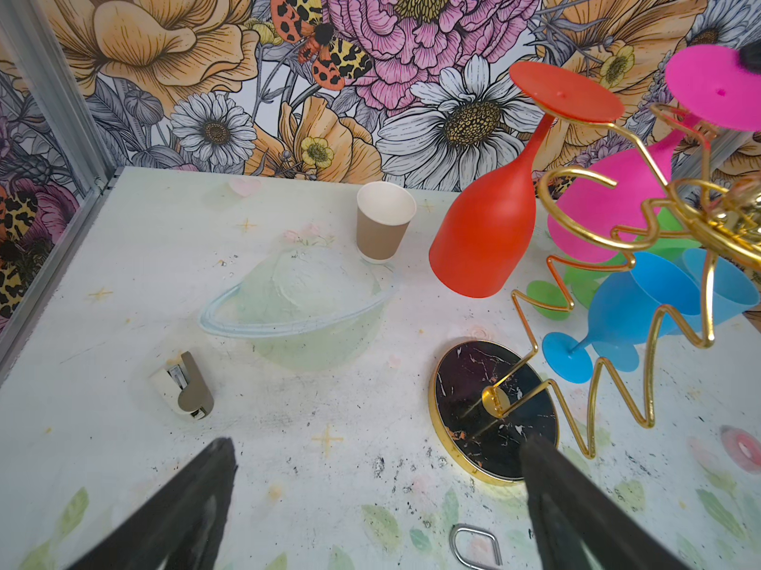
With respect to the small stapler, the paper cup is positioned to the right in the frame.
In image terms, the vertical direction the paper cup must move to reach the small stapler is down.
